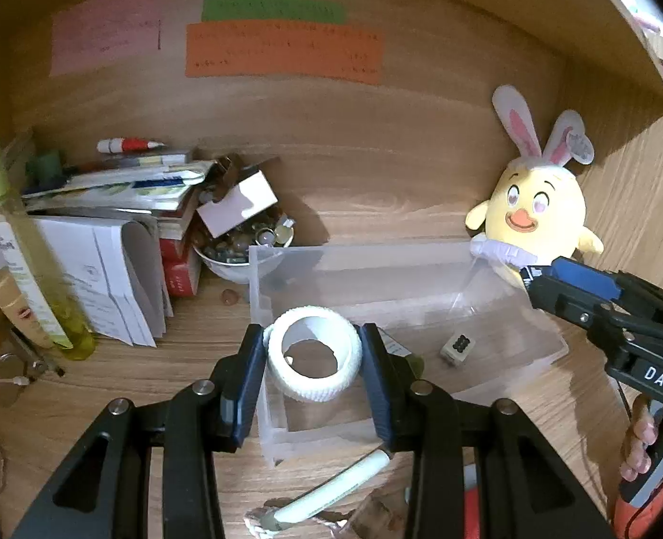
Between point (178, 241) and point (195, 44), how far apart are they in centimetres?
20.5

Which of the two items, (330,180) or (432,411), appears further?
(330,180)

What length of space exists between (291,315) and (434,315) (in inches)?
9.52

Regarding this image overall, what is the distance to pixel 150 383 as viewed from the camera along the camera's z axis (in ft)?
0.676

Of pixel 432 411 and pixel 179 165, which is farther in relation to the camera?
pixel 179 165

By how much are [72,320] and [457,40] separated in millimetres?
521

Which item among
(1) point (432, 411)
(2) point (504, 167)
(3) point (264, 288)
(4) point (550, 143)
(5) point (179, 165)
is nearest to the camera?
(1) point (432, 411)

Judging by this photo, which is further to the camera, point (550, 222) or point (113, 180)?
point (550, 222)

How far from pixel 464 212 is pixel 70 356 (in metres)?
0.552

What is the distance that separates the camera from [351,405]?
0.225 m

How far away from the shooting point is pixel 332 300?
30.4 cm

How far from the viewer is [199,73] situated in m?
0.228

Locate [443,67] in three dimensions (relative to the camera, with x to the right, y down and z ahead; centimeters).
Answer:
(14.1, -24.2, 27.4)

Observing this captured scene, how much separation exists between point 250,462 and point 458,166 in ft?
1.385

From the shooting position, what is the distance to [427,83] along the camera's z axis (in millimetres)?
286

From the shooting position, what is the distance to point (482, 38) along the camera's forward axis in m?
0.247

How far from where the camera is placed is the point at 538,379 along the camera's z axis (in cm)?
25.1

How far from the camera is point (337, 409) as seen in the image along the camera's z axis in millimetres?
220

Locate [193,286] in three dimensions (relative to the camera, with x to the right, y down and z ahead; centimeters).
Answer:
(-13.9, 1.8, 27.2)

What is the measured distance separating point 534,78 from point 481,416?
0.471 m

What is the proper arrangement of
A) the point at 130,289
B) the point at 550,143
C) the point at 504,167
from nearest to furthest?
the point at 130,289 < the point at 550,143 < the point at 504,167

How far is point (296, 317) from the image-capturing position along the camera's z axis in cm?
11.7

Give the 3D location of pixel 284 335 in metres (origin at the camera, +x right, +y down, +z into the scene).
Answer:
(-0.019, 0.026, 0.113)
